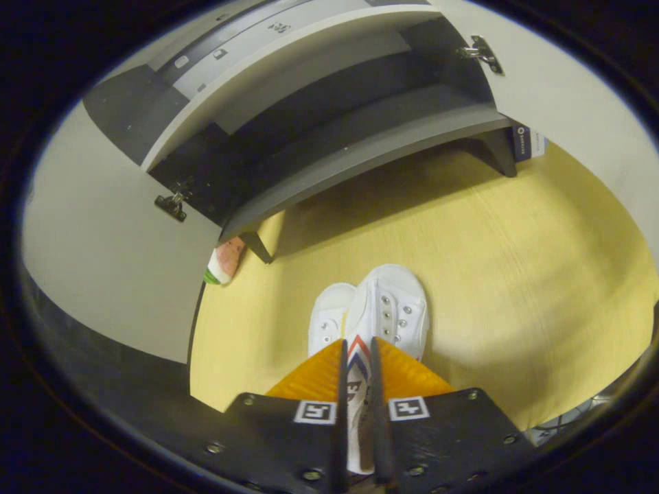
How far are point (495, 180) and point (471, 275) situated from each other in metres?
0.190

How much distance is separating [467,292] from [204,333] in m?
0.530

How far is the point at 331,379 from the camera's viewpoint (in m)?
0.094

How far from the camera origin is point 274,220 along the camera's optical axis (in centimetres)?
50.8

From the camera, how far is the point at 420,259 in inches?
10.26

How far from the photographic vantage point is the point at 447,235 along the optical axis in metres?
0.257

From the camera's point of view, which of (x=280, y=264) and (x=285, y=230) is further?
(x=285, y=230)

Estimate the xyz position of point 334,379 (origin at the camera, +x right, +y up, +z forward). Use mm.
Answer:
(1, -76, 93)

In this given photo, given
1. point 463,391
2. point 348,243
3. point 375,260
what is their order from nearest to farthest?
1. point 463,391
2. point 375,260
3. point 348,243

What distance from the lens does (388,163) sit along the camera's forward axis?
0.416m

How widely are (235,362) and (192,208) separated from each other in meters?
0.308

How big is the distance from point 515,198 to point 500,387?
0.911 feet

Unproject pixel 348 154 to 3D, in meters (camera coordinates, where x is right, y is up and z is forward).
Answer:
(0.022, 0.137, 0.263)

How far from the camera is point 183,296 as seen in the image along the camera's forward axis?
0.777 ft

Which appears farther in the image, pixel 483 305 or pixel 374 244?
pixel 374 244

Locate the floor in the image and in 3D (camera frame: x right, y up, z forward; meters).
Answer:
(530, 274), at (0.221, -0.034, 0.168)

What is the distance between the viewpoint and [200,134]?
1.235ft

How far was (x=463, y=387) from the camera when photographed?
0.146m
